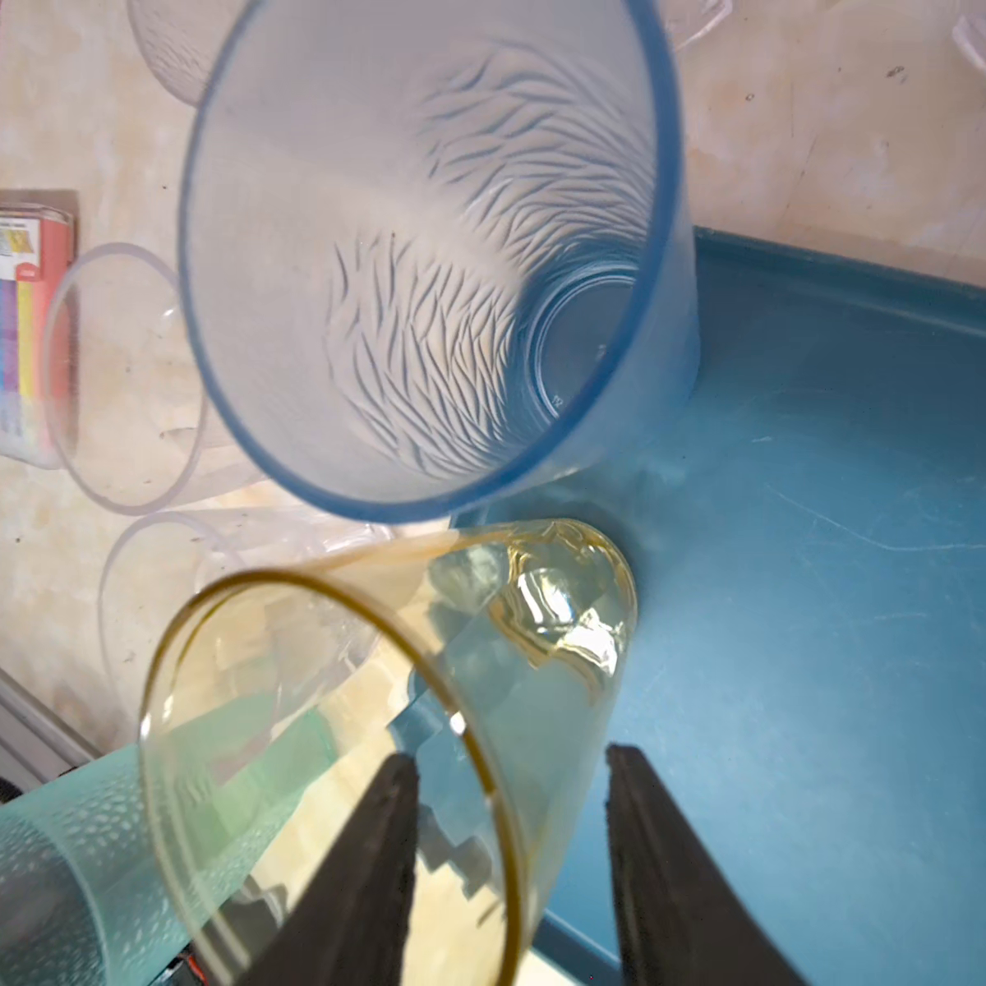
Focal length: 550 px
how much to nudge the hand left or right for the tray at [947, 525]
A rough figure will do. 5 inches to the right
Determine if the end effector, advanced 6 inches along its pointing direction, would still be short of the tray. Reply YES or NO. NO
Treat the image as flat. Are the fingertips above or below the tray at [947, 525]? below
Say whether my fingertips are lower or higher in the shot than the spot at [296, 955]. higher
